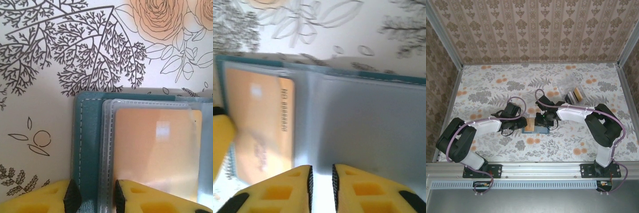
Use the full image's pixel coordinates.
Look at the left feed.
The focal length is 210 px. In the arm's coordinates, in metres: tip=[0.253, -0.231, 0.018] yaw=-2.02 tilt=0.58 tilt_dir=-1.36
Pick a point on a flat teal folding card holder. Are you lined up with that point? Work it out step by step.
Flat teal folding card holder: at (87, 140)
Spot straight below the gripper: (92, 188)
Offset right in the image ≈ -0.002 m
Offset up in the image ≈ 0.022 m
Image right, in the arm's axes = (cos(yaw), sin(yaw)) = (cos(-2.02), sin(-2.02)) = (-0.434, -0.901)
Image up, in the arm's axes = (-sin(yaw), cos(yaw)) = (0.901, -0.434)
Move = offset right · image right + offset up · image up = -0.002 · (-0.434, -0.901) + 0.022 · (0.901, -0.434) = (0.021, -0.008) m
Goal = tip + move = (0.253, -0.231) + (0.021, -0.008) = (0.274, -0.239) m
Length of the move = √(0.021² + (-0.008)²) = 0.022 m
Lined up (within 0.02 m)? 0.022 ≥ 0.02, so no
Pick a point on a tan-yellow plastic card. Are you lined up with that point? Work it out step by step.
Tan-yellow plastic card: at (157, 151)
Spot straight below the gripper: (92, 188)
Offset right in the image ≈ 0.035 m
Offset up in the image ≈ 0.015 m
Image right, in the arm's axes = (cos(yaw), sin(yaw)) = (cos(-2.02), sin(-2.02)) = (-0.434, -0.901)
Image up, in the arm's axes = (-sin(yaw), cos(yaw)) = (0.901, -0.434)
Move = offset right · image right + offset up · image up = 0.035 · (-0.434, -0.901) + 0.015 · (0.901, -0.434) = (-0.002, -0.038) m
Goal = tip + move = (0.253, -0.231) + (-0.002, -0.038) = (0.251, -0.269) m
Length of the move = √((-0.002)² + (-0.038)²) = 0.038 m
Lined up (within 0.02 m)? 0.038 ≥ 0.02, so no
